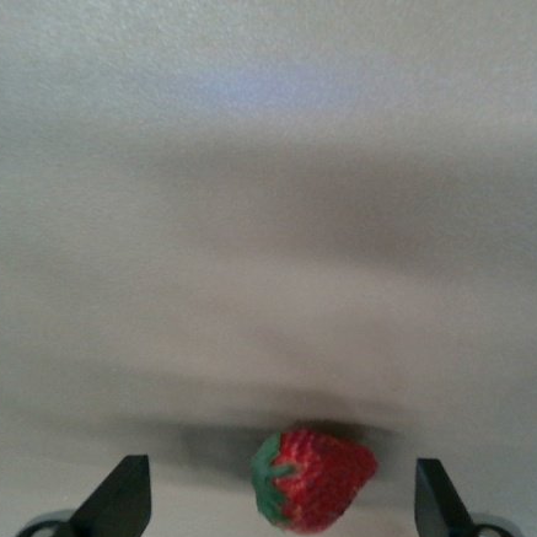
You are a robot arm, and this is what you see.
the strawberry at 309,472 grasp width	3 cm
